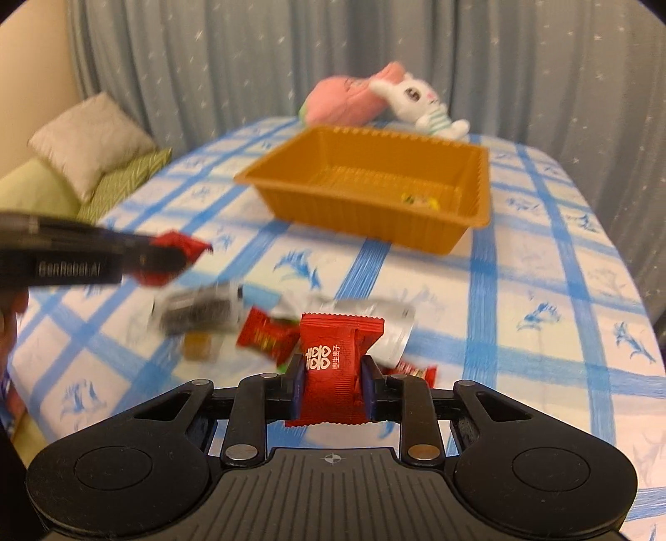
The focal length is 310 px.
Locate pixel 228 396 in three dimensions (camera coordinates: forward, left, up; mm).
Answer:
(85, 31, -32)

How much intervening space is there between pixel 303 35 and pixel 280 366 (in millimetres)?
871

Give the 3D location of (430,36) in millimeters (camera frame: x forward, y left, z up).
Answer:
(527, -230, 592)

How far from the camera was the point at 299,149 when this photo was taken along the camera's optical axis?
40.8 centimetres

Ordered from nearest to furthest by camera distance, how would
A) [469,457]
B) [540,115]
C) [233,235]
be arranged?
[469,457]
[233,235]
[540,115]

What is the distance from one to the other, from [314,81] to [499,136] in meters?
0.523

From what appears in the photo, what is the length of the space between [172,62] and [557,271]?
1284 millimetres

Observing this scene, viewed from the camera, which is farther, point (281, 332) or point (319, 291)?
point (319, 291)

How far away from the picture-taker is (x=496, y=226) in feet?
1.118

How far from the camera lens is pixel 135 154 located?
0.968m

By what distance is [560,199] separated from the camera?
39.2 cm

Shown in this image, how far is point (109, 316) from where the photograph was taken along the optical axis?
261 millimetres

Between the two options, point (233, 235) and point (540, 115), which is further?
point (540, 115)

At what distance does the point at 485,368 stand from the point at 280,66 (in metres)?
0.904

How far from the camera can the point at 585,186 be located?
0.617m

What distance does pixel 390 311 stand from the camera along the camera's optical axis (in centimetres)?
21.2

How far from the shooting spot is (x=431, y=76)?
0.609 m

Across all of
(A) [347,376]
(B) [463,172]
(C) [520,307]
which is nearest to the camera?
(A) [347,376]

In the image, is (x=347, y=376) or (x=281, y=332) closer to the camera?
(x=347, y=376)

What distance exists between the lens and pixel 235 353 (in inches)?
9.01

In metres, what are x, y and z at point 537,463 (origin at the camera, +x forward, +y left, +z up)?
(0.046, -0.042, -0.036)

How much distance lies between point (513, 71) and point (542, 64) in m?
0.091

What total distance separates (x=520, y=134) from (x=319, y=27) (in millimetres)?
603
